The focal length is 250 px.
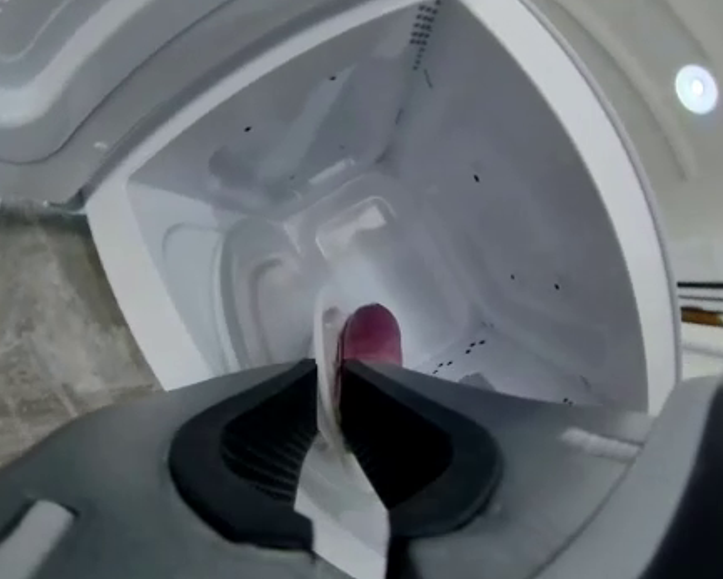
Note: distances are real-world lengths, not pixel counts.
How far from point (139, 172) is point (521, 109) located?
0.19m

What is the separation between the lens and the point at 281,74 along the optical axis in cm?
8.3

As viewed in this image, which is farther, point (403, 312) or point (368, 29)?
point (403, 312)

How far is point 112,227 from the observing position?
7.5cm

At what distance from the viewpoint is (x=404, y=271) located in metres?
0.37

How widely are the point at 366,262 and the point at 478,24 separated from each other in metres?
0.31

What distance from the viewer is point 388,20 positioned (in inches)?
3.04

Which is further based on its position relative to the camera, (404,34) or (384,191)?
(384,191)

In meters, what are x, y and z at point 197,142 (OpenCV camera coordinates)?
(-0.079, -0.069, 0.093)

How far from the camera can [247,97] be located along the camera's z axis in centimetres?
8.6

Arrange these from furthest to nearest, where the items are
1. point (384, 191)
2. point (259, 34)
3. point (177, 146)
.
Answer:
point (384, 191)
point (177, 146)
point (259, 34)

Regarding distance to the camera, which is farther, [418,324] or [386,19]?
[418,324]

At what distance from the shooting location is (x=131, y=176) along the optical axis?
7.6cm

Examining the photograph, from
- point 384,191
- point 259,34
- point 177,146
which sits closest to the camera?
point 259,34

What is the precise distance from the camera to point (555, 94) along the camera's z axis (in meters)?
0.08

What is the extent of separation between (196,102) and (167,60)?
0.02 metres

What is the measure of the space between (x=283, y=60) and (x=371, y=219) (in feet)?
0.92

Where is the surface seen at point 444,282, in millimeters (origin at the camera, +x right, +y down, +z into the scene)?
(125, -8, 373)

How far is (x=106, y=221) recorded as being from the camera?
74mm

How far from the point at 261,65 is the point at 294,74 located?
0.02 metres

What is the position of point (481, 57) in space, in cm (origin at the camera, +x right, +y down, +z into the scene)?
(6.5, -11.3, 8.9)

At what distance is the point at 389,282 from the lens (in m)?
0.37

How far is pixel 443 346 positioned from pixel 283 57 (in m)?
0.40
